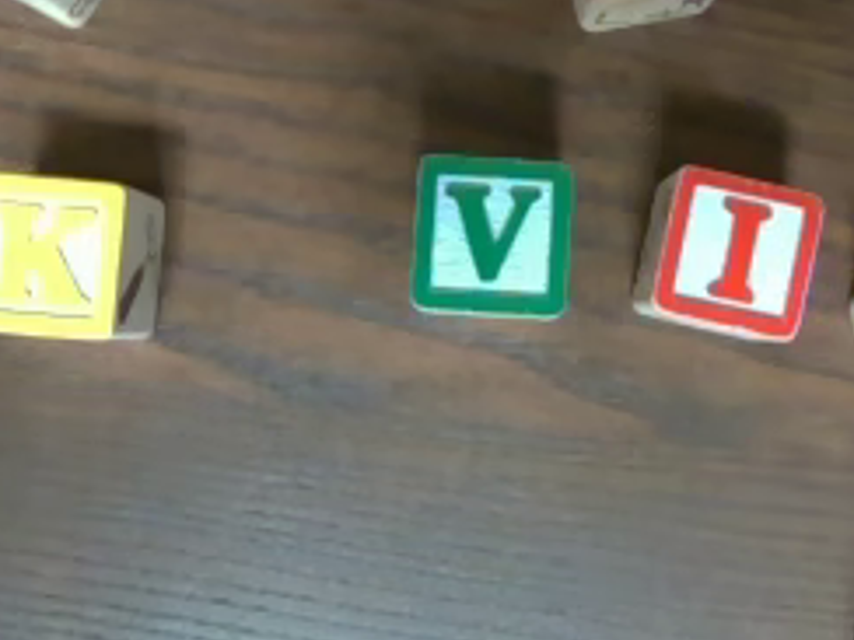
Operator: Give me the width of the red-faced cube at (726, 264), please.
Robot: 0.032 m
